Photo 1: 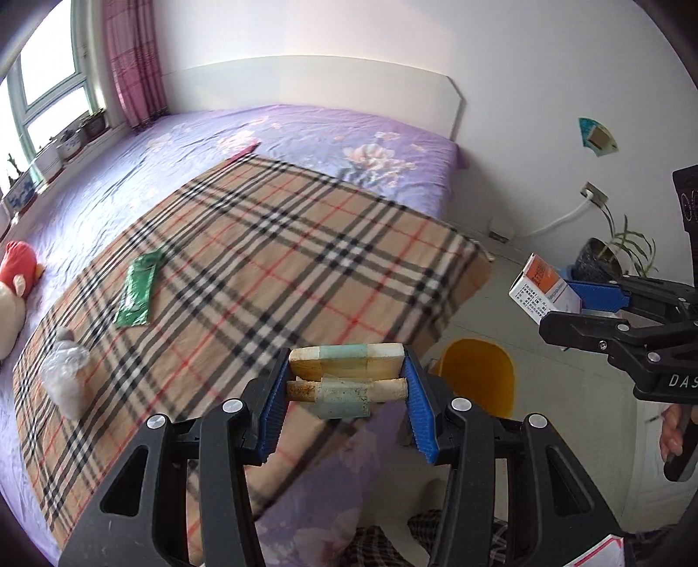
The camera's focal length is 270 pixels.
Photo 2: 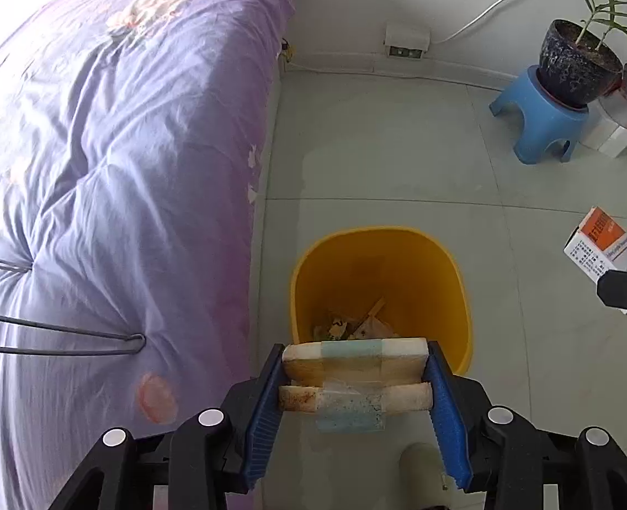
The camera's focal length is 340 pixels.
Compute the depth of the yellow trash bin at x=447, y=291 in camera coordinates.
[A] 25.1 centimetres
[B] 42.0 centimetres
[B] 42.0 centimetres
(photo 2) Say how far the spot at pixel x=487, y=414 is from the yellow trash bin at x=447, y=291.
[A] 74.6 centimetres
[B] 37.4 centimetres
[B] 37.4 centimetres
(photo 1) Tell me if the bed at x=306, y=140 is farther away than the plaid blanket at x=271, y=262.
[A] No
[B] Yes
[B] Yes
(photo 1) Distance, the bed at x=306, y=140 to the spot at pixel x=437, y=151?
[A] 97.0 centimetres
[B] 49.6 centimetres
[B] 49.6 centimetres
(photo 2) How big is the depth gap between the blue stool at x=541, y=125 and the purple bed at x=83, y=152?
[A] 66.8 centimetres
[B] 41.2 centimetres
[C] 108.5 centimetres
[B] 41.2 centimetres
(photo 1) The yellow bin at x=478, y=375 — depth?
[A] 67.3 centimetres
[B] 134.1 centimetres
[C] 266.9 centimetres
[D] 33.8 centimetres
[A] 67.3 centimetres
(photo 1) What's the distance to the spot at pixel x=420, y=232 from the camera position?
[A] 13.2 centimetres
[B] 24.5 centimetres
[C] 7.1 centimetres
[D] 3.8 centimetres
[B] 24.5 centimetres
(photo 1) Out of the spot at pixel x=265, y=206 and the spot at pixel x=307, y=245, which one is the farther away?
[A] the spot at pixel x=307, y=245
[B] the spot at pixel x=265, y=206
[B] the spot at pixel x=265, y=206
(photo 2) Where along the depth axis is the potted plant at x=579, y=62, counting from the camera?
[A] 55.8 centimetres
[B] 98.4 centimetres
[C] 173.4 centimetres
[A] 55.8 centimetres
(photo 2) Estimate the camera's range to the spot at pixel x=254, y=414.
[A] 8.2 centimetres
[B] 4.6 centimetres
[A] 8.2 centimetres
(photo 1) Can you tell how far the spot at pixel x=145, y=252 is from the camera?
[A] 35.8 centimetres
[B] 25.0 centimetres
[B] 25.0 centimetres
